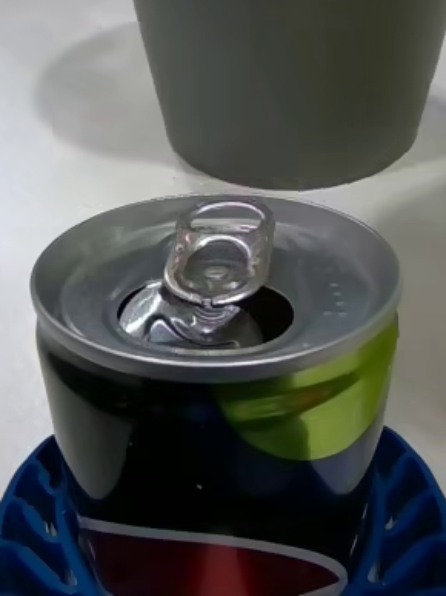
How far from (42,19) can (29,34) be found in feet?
0.111

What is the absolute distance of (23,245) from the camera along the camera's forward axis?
0.299 meters

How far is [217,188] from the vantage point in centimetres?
32.4

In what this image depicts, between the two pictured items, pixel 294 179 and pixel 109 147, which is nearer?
pixel 294 179

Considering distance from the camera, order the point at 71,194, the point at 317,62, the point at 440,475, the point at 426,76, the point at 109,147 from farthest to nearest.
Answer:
the point at 109,147, the point at 71,194, the point at 426,76, the point at 317,62, the point at 440,475

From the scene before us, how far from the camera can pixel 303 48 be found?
0.839 feet

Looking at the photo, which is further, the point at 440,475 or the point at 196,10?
the point at 196,10

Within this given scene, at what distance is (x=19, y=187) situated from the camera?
1.096 feet

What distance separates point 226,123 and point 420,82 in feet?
0.334

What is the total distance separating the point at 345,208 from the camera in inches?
11.99

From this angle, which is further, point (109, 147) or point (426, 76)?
point (109, 147)

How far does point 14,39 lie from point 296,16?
1.073ft

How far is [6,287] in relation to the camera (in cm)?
27.9

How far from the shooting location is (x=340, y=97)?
0.278 meters

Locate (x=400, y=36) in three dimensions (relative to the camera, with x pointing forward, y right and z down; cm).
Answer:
(26.2, 8.0, -11.8)

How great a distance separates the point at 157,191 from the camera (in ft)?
1.066

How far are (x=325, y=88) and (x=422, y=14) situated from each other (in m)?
0.054

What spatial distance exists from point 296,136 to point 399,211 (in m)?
0.064

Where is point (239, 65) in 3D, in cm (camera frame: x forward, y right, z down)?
(26.7, 0.7, -10.6)

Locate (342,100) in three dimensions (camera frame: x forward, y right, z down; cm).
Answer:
(27.9, 5.7, -9.4)

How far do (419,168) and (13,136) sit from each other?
24.6 cm

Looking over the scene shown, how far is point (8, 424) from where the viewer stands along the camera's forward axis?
0.751 feet

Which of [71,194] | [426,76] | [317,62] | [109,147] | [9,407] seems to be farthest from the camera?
[109,147]
